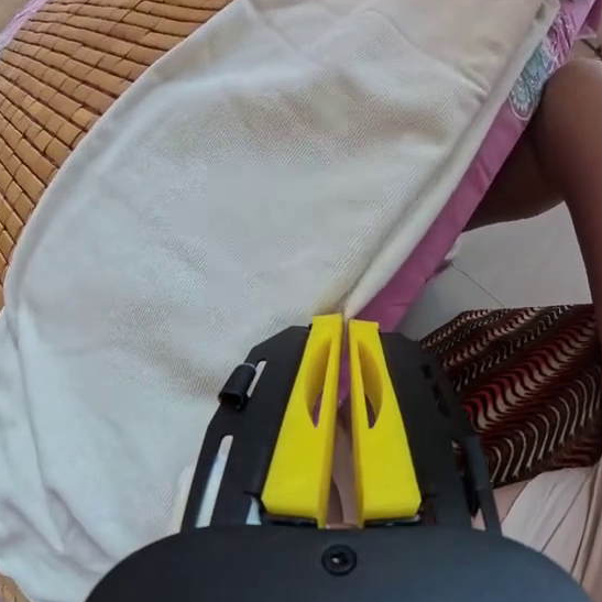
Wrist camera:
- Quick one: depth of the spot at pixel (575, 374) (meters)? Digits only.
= 0.265
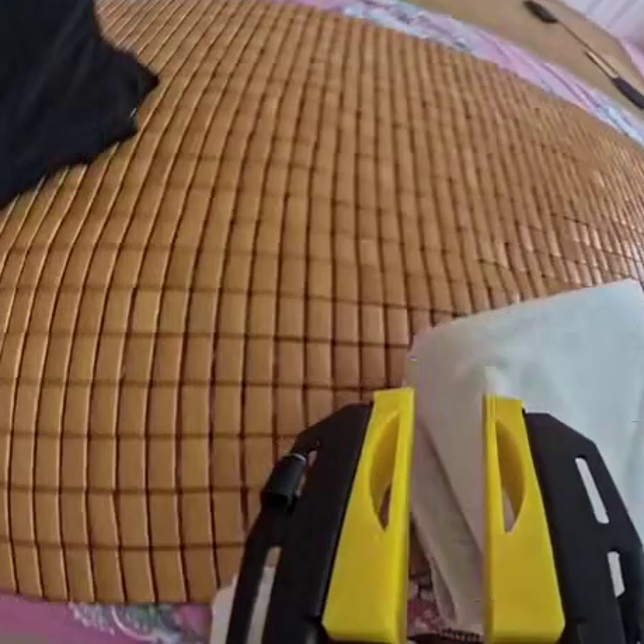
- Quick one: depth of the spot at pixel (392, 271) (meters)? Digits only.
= 0.442
